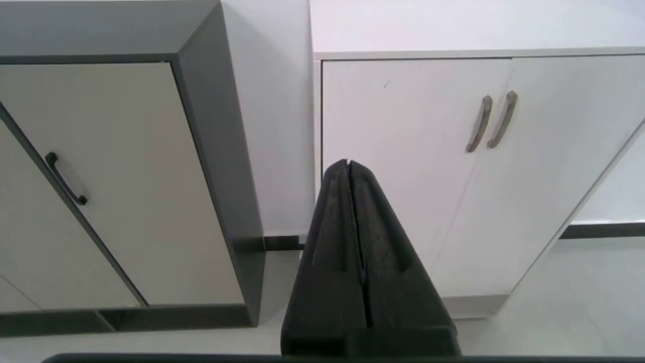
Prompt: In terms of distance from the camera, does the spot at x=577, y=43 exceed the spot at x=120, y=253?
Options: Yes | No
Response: No

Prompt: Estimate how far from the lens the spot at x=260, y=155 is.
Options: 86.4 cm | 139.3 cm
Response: 86.4 cm

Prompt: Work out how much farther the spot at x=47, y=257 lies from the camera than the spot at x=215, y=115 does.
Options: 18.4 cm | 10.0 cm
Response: 10.0 cm

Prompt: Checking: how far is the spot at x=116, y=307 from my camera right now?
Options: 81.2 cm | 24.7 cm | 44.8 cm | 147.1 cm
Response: 81.2 cm

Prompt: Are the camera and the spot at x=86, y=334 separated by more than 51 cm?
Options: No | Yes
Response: Yes

